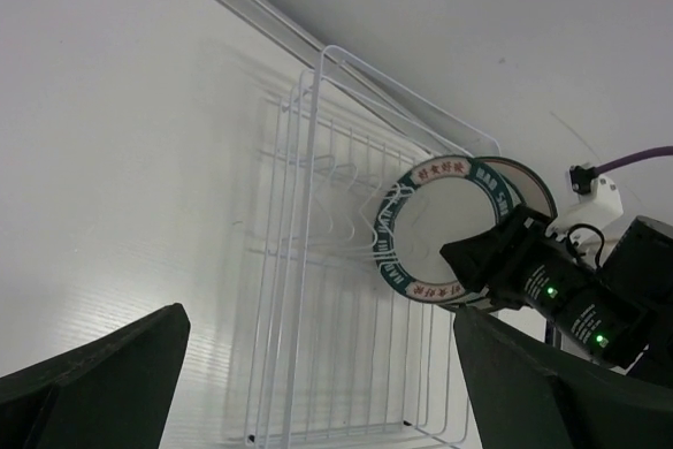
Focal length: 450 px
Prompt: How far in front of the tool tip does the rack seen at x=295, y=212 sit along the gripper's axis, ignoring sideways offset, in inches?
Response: Roughly 11.6 in ahead of the tips.

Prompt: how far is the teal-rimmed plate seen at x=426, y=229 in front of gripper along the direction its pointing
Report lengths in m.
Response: 0.301 m more.

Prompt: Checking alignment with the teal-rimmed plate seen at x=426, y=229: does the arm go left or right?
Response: Right!

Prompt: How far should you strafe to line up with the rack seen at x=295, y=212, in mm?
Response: Approximately 42 mm to the left.

